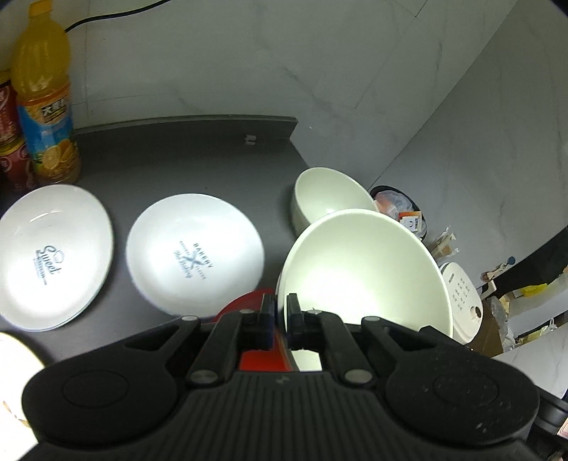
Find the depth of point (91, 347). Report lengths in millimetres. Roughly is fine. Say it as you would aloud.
two hundred seventeen millimetres
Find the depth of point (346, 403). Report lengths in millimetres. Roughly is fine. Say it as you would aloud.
forty-nine millimetres
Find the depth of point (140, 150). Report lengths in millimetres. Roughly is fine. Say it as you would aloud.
three hundred eighty-eight millimetres
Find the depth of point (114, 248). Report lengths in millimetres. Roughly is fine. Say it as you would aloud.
two hundred ninety millimetres
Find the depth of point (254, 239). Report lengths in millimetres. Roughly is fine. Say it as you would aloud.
three hundred forty-four millimetres
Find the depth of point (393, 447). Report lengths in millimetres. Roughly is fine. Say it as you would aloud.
thirty-five millimetres
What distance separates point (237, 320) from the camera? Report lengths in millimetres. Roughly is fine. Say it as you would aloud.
ninety-six millimetres
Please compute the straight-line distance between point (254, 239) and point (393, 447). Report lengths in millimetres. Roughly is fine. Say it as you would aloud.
three hundred seventeen millimetres
